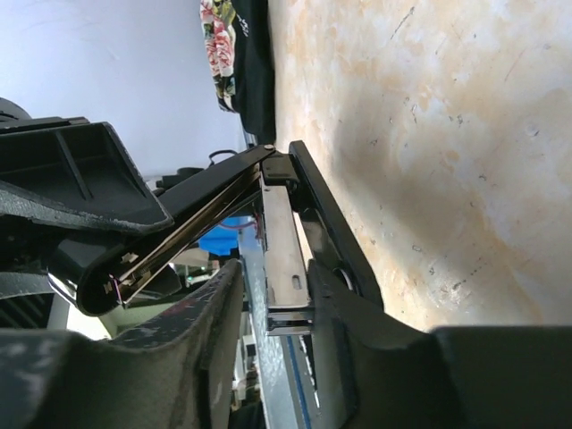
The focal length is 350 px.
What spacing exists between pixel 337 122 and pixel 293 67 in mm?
119

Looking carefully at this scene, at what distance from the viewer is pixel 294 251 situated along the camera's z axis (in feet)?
0.467

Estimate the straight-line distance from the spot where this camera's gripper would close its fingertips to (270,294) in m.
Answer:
0.027

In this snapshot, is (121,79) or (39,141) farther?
(121,79)

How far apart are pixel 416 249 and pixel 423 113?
0.057 metres

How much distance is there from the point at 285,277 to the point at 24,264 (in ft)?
0.400

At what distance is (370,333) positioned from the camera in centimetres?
7.3

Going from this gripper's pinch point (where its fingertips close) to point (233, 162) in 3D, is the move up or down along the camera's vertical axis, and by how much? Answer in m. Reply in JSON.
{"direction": "up", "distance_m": 0.051}

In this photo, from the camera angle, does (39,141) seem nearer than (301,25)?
Yes

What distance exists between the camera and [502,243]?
10.6 cm

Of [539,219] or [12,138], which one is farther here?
[12,138]

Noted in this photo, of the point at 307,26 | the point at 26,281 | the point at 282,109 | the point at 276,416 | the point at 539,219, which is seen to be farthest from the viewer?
the point at 276,416

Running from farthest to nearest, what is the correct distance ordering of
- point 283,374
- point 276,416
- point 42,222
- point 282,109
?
1. point 276,416
2. point 283,374
3. point 282,109
4. point 42,222

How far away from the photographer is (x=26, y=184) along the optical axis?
0.506ft

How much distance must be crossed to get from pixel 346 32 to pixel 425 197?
4.58 inches

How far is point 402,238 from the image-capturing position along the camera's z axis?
16.2 centimetres

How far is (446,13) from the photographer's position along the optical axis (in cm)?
11.9

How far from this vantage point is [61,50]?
630 mm

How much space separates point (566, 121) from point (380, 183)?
0.319 ft

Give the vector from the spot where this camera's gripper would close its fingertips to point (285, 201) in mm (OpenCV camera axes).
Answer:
(4, -28, 23)

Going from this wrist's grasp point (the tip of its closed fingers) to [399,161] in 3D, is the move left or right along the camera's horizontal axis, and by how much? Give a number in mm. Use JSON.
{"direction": "right", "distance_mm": 55}

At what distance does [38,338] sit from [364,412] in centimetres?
4.4

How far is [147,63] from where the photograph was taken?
68.0 centimetres

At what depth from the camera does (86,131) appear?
0.171 m

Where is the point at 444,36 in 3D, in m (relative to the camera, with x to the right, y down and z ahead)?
(0.055, -0.063, 0.121)

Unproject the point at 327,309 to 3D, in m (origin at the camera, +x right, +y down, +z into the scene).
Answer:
(0.011, 0.024, 0.091)

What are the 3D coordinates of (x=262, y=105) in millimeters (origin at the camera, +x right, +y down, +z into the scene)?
(-28, -131, 411)
